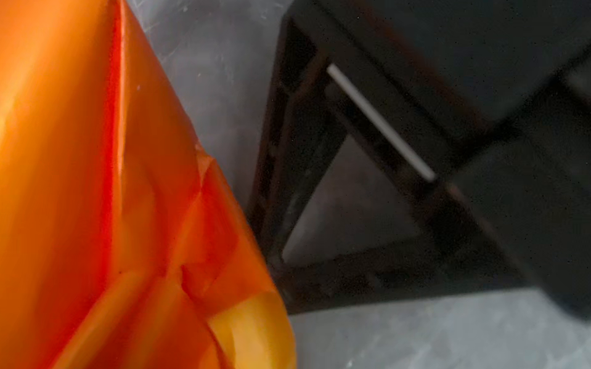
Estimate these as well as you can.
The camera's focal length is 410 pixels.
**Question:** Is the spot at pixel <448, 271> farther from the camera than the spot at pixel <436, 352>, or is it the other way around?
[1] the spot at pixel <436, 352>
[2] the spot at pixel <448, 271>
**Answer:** 1

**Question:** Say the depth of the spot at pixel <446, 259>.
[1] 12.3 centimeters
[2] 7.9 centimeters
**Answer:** 2

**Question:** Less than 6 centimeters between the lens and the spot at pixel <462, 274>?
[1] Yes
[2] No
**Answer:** 2

